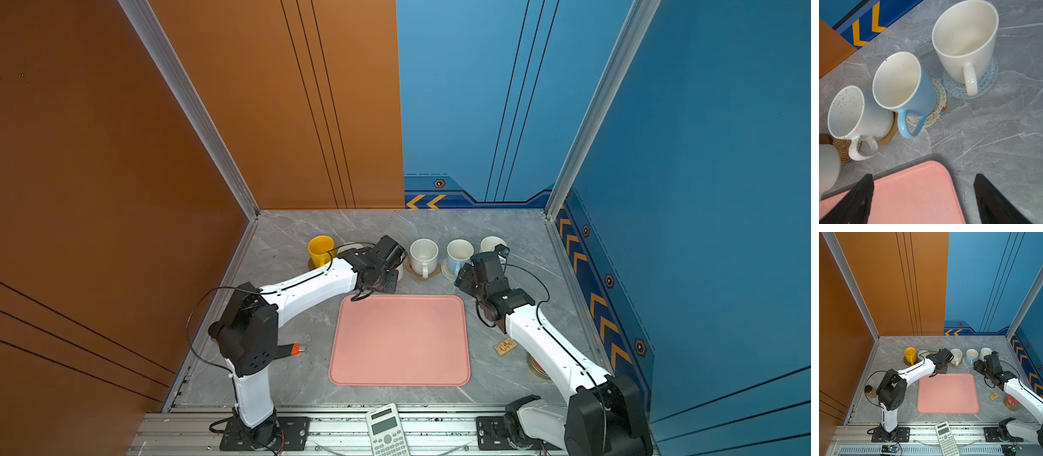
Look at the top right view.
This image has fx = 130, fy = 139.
hmm, the tan woven coaster at (842, 149)... left of my hand or right?
Answer: left
Find the gripper displacement, left-right and up-down in the camera view, that aligns it with the pale-blue coaster at (983, 83). Use cm.
Answer: right: 11.0 / up: 2.1
Check whether the white woven coaster at (938, 105) sits less than 32 centimeters away from the jaw tips.
Answer: Yes
